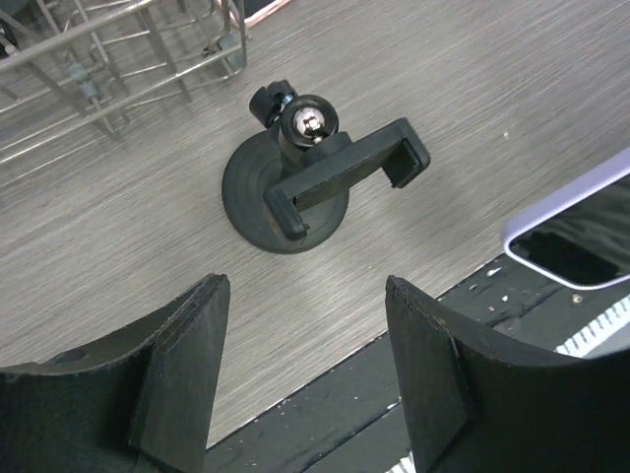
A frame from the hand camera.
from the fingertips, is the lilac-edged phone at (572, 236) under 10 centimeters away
no
